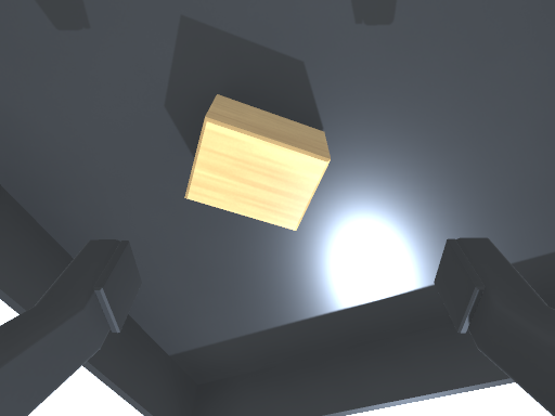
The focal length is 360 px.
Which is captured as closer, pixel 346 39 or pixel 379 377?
pixel 346 39

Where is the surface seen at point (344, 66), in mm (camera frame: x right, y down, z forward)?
(24, -51, 130)

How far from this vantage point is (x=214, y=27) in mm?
123

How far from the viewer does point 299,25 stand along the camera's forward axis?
4.83 inches

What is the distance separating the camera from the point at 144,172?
155mm

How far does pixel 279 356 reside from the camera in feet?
0.743

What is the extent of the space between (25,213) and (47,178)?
2.4cm

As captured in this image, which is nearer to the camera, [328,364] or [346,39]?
[346,39]

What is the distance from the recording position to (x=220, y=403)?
22.7cm

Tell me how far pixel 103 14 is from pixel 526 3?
0.459 ft

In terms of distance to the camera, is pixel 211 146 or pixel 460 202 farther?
pixel 460 202

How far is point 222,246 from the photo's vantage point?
6.98 inches

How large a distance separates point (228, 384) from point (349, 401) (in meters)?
0.083

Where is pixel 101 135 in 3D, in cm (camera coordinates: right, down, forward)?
(-7.1, -2.9, 14.6)

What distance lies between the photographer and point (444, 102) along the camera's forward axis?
0.447 feet

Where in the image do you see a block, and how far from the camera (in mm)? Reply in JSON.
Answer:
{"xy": [257, 164], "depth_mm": 123}

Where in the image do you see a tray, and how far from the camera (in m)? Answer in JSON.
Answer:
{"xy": [370, 232], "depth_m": 0.171}

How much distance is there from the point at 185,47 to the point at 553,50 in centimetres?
12.8

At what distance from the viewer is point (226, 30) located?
124mm
